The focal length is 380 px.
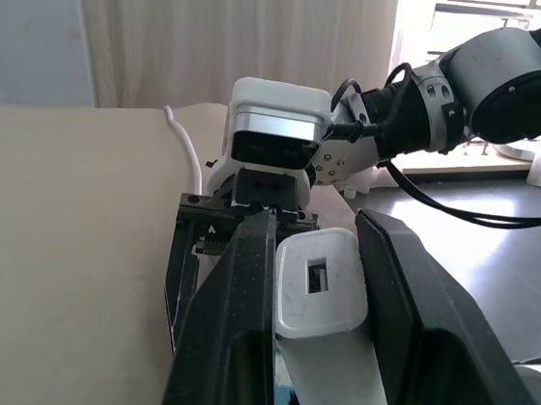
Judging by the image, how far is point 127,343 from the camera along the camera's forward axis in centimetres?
20.4

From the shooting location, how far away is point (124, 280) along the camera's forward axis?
0.249 metres

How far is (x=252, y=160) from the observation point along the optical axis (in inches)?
8.00

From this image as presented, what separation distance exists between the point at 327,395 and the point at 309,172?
206 millimetres

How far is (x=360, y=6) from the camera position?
4.076 ft

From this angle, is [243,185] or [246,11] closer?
[243,185]

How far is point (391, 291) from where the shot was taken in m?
0.068

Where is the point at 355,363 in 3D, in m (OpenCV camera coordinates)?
(0.018, 0.034, 0.081)

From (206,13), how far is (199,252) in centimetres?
114.3

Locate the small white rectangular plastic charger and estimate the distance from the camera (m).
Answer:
(319, 283), 0.088 m

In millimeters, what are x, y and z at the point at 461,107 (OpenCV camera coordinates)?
(136, -68, 265)

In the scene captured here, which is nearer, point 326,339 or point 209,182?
point 326,339

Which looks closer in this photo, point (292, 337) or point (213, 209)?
point (292, 337)

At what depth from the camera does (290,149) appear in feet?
0.626

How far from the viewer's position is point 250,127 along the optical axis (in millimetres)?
177

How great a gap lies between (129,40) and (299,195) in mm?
1152

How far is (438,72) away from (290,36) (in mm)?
1051

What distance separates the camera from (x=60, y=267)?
0.258 m
